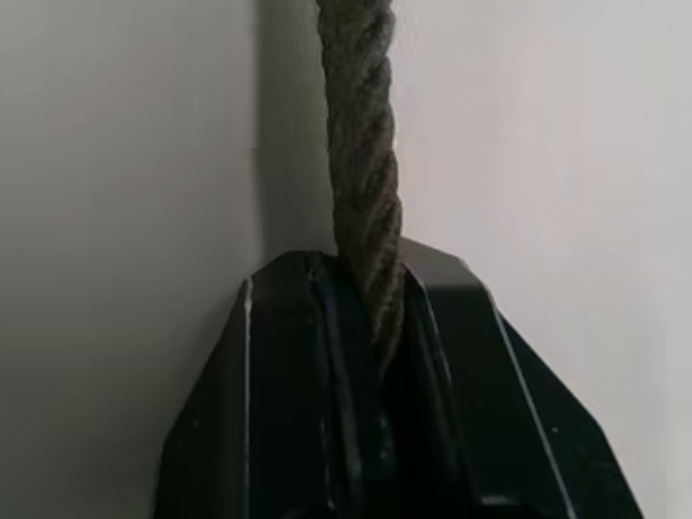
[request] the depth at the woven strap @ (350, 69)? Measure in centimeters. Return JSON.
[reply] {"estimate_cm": 7.8}
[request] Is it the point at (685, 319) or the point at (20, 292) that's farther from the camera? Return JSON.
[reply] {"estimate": "point at (685, 319)"}
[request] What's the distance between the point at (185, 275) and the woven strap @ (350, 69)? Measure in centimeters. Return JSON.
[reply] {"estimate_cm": 3.4}
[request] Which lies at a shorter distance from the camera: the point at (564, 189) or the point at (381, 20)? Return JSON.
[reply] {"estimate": "point at (381, 20)"}
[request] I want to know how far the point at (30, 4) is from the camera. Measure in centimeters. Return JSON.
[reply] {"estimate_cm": 9.5}
